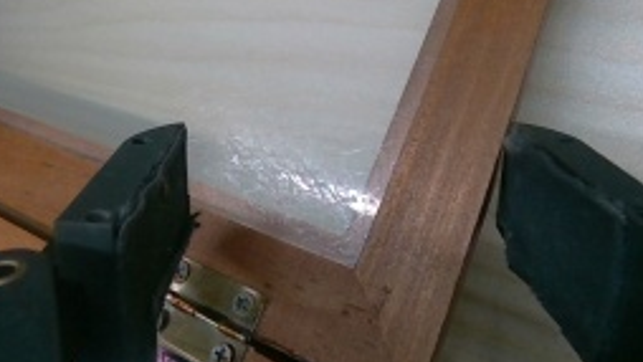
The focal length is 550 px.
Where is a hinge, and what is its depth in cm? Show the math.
Location: (213, 307)
Opposite edges: (190, 361), (227, 278)
Size in pixels = √((227 - 190)² + (361 - 278)²) = 91 px
Actual size ≈ 1.6 cm
Depth = focal length × actual size / size in pixels = 550 × 1.6 / 91 = 9.7 cm
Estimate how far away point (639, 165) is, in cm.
12.8
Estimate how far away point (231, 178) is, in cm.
17.0
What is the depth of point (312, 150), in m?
0.162
